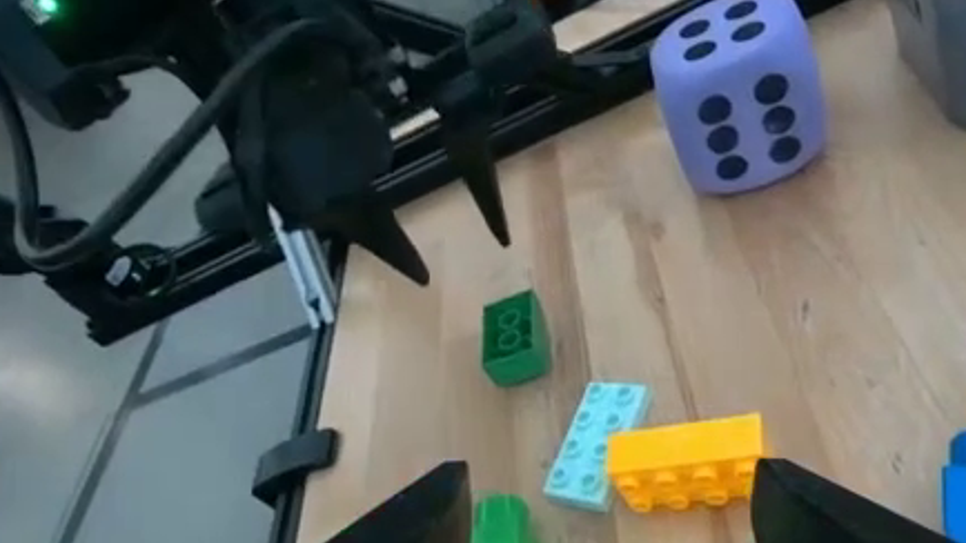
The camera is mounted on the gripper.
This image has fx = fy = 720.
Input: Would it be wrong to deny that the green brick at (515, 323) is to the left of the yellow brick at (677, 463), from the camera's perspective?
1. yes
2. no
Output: 1. yes
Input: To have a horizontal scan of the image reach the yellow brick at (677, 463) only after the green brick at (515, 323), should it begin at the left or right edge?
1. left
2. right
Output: 1. left
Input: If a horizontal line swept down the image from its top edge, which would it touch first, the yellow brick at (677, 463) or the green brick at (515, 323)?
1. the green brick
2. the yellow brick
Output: 1. the green brick
